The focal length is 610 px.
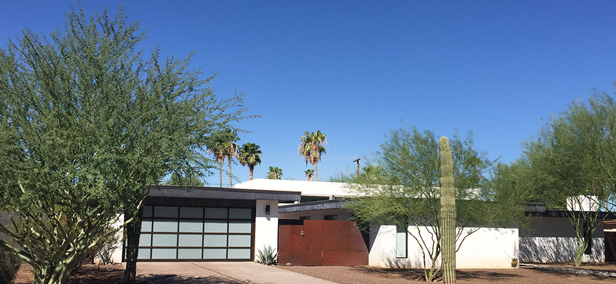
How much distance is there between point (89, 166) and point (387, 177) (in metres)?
11.8

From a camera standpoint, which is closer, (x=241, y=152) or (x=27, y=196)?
(x=27, y=196)

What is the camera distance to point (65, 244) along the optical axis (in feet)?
42.6

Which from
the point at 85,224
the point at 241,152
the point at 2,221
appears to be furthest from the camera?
the point at 241,152

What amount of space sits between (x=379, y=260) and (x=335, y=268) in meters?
2.48

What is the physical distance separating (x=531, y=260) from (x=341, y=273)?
603 inches

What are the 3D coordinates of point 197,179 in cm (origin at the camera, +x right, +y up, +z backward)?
(-266, -91, -1483)

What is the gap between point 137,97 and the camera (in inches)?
512

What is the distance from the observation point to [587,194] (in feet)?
92.5

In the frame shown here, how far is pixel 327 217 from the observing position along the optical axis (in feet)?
104

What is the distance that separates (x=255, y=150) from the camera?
2645 inches

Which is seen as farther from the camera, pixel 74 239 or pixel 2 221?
pixel 2 221

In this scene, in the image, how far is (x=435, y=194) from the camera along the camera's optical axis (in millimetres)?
20318

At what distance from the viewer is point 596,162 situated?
21.6 metres

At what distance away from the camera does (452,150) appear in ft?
67.4

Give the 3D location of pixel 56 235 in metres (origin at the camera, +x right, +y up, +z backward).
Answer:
(-5.35, -2.00, -13.24)

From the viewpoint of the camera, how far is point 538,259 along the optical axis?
33.5 metres

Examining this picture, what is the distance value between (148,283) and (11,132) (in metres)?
7.51

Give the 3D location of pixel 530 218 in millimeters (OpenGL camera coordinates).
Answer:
(10337, -3572, -28333)

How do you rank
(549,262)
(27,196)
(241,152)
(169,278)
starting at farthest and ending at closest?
(241,152) → (549,262) → (169,278) → (27,196)

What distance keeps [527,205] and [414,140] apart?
12143 mm

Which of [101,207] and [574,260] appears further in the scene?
[574,260]

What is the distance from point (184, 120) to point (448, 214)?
25.4 ft
